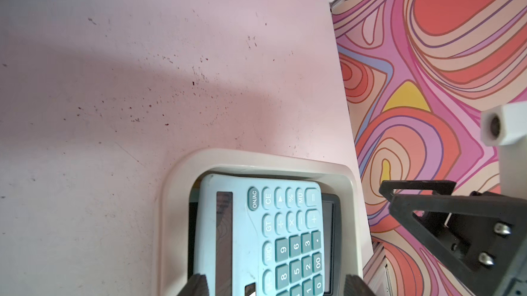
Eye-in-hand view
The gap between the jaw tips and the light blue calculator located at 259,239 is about 0.07 metres.
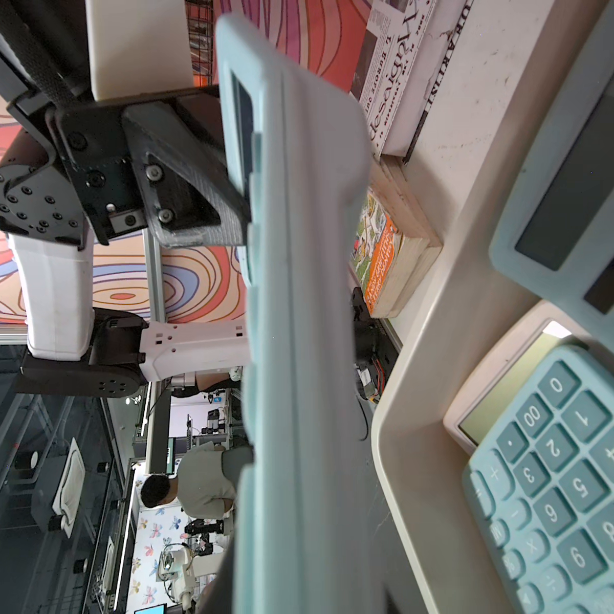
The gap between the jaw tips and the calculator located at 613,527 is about 0.12 metres.
